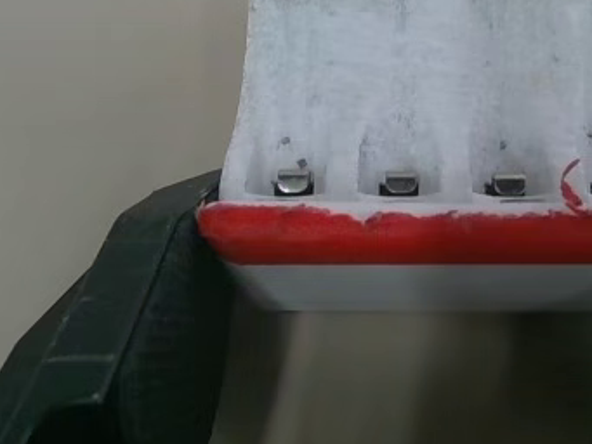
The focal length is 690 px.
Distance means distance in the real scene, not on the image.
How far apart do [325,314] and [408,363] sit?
13mm

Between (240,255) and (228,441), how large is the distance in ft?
0.092

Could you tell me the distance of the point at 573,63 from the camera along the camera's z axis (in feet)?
0.282

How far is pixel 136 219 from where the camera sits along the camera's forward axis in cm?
7.7

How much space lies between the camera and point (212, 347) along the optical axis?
0.081 metres

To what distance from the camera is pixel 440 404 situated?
8.9cm

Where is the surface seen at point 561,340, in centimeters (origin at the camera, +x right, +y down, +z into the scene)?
(3.6, 1.6, 9.0)

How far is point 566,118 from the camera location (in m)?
0.083

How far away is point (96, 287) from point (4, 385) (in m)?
0.011

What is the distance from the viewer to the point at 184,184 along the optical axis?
0.087 meters

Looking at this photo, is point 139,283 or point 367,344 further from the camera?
point 367,344

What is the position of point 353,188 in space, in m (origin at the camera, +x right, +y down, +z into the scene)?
(0.007, -0.004, 0.083)

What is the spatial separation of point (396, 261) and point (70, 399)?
0.034 metres

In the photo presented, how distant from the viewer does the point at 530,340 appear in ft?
0.299

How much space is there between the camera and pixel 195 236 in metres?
0.080

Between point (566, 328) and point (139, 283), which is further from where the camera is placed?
point (566, 328)

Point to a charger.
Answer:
[450, 66]
